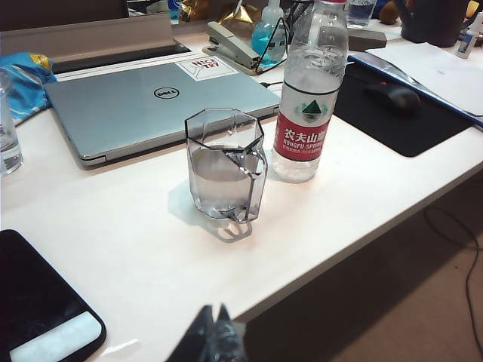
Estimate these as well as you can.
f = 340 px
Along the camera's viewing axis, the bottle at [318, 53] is 0.343 meters out.
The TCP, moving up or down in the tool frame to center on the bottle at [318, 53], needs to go 0.026 meters up.
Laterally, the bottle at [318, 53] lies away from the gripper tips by 0.076 meters to the right.
